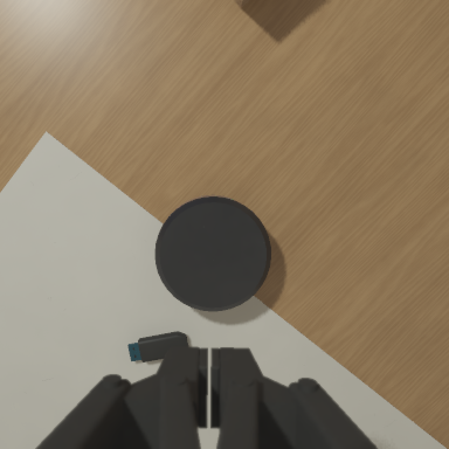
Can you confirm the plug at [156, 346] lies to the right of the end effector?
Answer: Nope
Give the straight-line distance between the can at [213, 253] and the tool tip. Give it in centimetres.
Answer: Roughly 18.7cm
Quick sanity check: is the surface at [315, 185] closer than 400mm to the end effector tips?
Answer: Yep
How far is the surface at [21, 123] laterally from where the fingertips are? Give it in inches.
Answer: 5.8in to the left
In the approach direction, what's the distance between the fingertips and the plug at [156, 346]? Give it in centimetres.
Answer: Roughly 21.2cm
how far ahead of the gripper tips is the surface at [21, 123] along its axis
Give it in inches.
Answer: Roughly 8.7in
